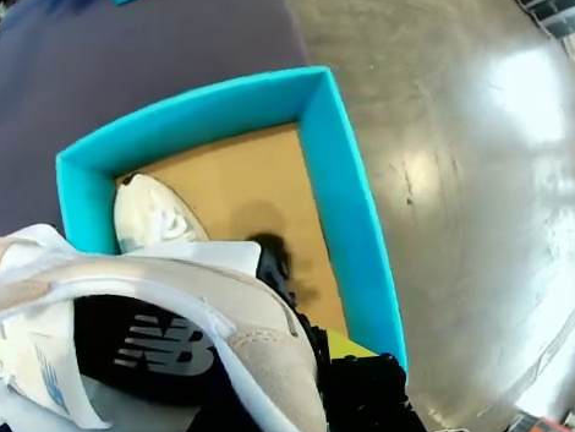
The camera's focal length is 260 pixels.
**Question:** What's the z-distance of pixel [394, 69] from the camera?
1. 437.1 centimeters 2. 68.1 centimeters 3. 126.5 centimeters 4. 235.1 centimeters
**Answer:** 3. 126.5 centimeters

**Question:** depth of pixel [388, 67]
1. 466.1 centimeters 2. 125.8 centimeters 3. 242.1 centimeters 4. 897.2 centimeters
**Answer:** 2. 125.8 centimeters

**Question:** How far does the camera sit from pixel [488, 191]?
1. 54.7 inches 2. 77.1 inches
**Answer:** 1. 54.7 inches

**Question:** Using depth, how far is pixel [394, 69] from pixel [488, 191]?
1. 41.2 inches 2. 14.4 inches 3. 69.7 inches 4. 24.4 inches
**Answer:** 1. 41.2 inches

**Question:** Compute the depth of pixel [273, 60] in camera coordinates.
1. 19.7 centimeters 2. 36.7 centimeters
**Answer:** 2. 36.7 centimeters

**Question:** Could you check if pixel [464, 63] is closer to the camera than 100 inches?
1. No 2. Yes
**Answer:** 2. Yes

